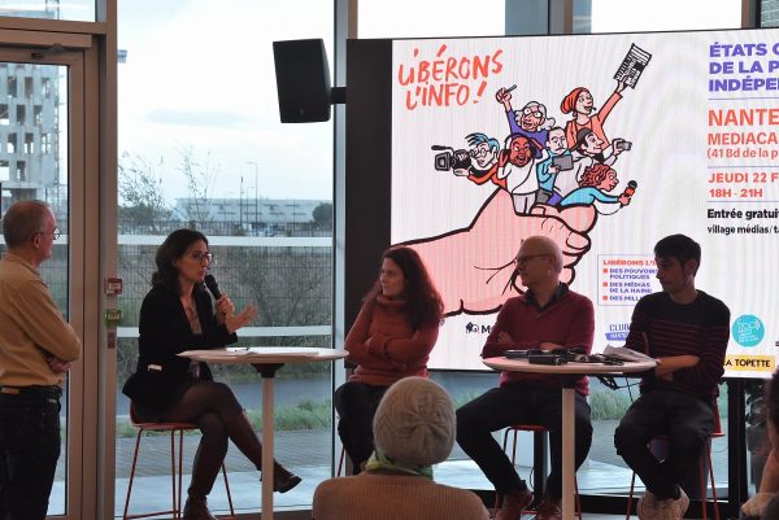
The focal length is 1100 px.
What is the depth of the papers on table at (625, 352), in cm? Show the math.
Edges: (604, 348), (653, 361)
Actual size ≈ 21.8 cm
Size in pixels = √((653 − 604)² + (361 − 348)²) = 51 px
Distance from the camera = focal length × actual size ÷ size in pixels = 1100 × 21.8 ÷ 51 = 470.2 cm
